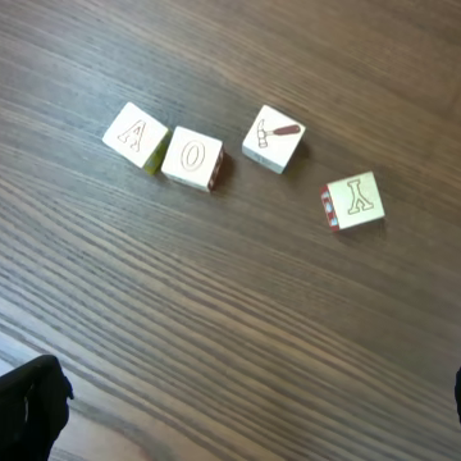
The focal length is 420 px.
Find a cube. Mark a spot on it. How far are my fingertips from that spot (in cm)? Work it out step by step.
Where the fingertips would meet: pixel (264, 378), depth ≈ 9.5 cm
Cube: pixel (136, 136), depth ≈ 25.4 cm
Ahead = object depth - fingertip depth = 25.4 - 9.5 = 15.9 cm
Right of the fingertips ≈ -8.0 cm
Down from the fingertips ≈ -9.2 cm
Straight-line distance = sqrt(ahead^2 + right^2 + down^2) = sqrt(15.9^2 + (-8.0)^2 + (-9.2)^2) = 20.0 cm
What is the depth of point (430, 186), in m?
0.292
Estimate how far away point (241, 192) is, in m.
0.285
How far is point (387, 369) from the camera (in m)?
0.288
